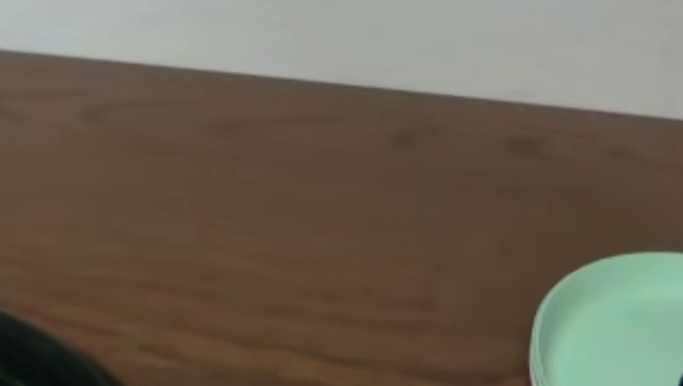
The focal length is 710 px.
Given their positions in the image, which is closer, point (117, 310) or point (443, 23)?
point (117, 310)

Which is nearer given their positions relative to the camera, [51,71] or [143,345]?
[143,345]

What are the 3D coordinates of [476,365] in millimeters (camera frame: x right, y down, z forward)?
(64, 82, 346)

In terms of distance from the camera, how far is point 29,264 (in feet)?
1.245

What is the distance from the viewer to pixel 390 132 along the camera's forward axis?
0.544 metres

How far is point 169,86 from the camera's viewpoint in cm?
58.4

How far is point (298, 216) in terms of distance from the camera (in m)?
0.440

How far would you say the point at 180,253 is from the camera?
0.400m

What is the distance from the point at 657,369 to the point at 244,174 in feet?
0.888

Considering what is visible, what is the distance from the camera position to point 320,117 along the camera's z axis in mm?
557

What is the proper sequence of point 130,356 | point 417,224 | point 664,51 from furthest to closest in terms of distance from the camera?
1. point 664,51
2. point 417,224
3. point 130,356

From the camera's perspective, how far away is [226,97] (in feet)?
1.888

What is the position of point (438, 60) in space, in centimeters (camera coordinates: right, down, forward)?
(8.0, -11.1, 59.4)

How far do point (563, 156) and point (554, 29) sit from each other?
0.110 metres

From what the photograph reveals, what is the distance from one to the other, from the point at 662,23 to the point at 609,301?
293 millimetres

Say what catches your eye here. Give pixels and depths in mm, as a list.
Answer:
- plates (609,362): 344 mm

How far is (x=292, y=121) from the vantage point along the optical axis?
546mm

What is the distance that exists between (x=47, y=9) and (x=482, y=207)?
1.350 ft
